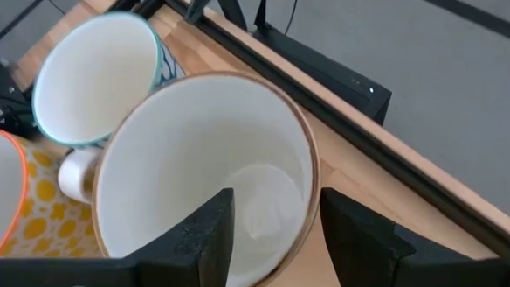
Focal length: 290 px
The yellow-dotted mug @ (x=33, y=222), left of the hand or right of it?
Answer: Left
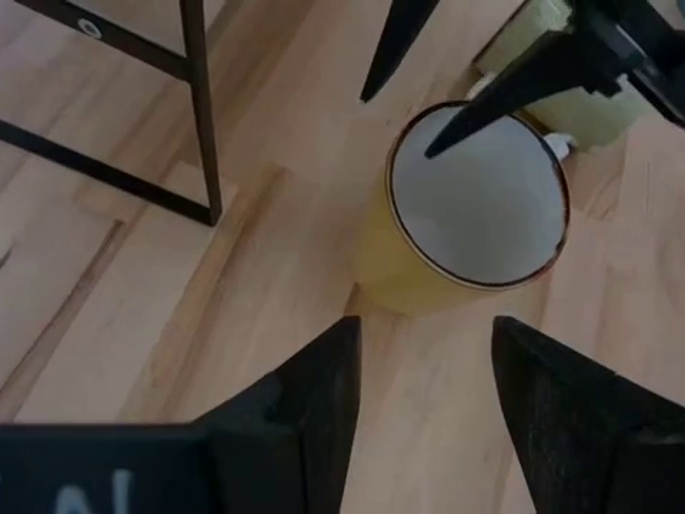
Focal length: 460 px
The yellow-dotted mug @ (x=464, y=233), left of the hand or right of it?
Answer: Right
